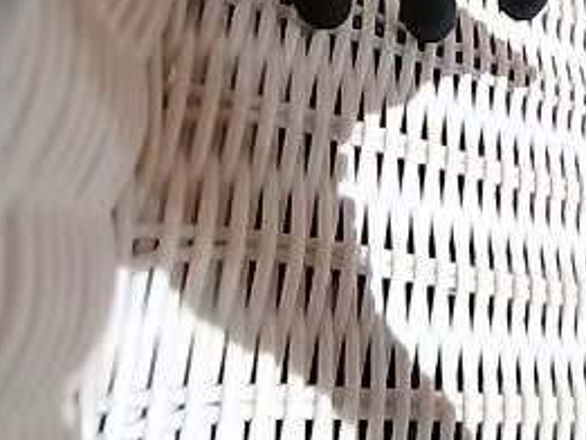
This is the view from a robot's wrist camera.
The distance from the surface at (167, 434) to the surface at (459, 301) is 6.8 centimeters.
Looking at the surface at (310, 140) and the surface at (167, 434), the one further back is the surface at (310, 140).
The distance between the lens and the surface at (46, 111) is 8.9 centimeters.
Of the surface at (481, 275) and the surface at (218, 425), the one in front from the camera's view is the surface at (218, 425).
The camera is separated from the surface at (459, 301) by 15.7 centimeters.
